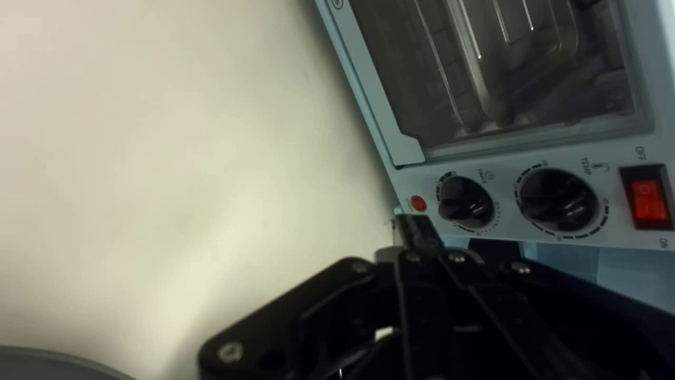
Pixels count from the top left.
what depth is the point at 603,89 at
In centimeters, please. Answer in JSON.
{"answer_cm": 18.3}

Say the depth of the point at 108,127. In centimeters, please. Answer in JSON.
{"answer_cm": 21.1}

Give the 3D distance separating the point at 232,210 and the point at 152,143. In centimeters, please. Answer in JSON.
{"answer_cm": 6.2}

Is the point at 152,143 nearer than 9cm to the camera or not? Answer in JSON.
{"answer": false}

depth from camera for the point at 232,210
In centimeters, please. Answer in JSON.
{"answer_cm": 25.1}

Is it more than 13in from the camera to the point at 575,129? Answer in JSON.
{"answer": false}

